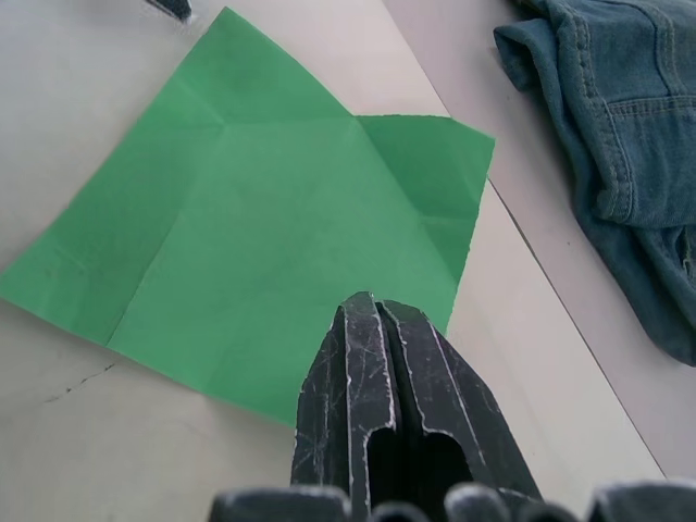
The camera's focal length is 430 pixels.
### Find the depth of the point at column 215, row 223.
0.162 m.

### Find the paper and give the pixel.
column 251, row 227

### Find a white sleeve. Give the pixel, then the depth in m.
White sleeve not found.

